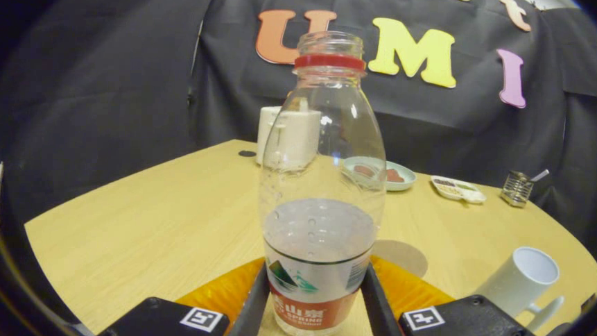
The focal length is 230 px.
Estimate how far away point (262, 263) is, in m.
0.14
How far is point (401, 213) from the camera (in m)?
0.39
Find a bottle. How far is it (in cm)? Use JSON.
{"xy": [319, 193], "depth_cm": 9.0}
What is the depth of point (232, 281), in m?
0.11
